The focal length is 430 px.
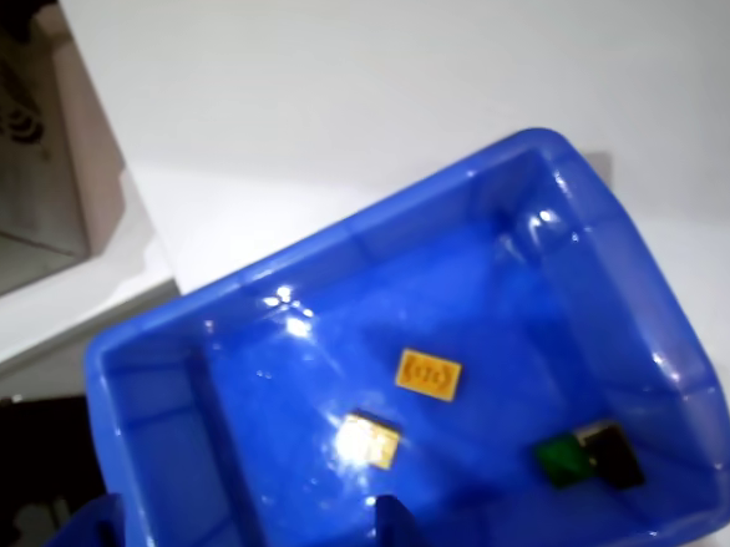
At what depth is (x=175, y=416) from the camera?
21.3cm

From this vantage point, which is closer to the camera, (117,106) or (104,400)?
(104,400)

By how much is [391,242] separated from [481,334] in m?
0.063

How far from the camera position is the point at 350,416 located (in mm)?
214

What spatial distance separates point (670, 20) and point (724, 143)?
6.2cm

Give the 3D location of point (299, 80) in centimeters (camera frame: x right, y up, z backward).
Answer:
(-3.5, 10.4, -23.7)

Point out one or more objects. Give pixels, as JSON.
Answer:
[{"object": "blue bin", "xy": [633, 318]}]

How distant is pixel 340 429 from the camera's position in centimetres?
21.7

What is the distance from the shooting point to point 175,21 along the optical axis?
0.259 m

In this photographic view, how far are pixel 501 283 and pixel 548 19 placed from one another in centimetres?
12.9

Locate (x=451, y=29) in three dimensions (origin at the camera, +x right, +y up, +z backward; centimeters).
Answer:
(4.3, 12.2, -22.2)

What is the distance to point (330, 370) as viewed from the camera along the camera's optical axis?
0.221m

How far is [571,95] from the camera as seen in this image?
0.680ft

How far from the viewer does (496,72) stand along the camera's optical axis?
8.48 inches

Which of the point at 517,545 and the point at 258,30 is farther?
the point at 258,30

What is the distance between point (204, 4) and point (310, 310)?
191 millimetres

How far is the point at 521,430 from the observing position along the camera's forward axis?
0.654ft
